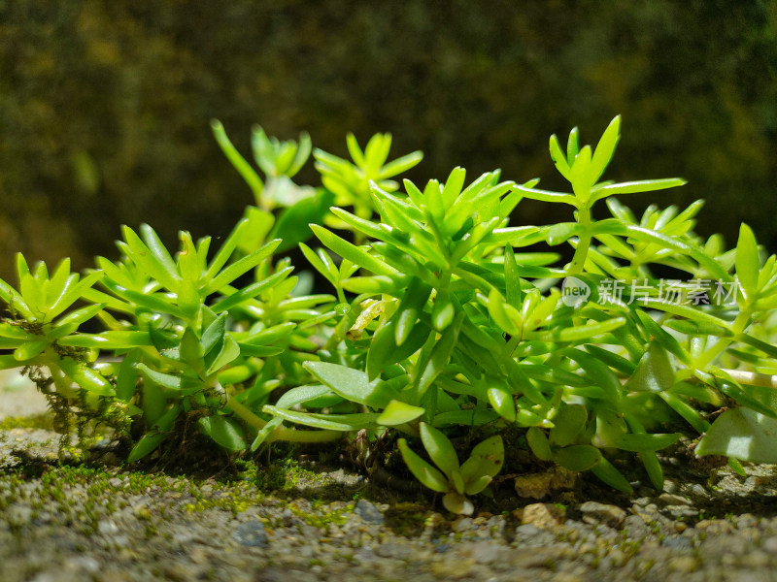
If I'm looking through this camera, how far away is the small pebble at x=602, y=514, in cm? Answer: Roughly 13.2 centimetres
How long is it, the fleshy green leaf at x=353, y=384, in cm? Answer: Roughly 2.0 centimetres
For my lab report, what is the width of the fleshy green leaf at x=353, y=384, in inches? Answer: Roughly 0.2 inches
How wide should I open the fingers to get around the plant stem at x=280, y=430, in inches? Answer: Roughly 0.1 inches
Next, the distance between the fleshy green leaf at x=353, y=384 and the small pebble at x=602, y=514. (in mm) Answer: Roughly 53 millimetres
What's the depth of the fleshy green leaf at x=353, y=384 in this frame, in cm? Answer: Roughly 13.4 centimetres
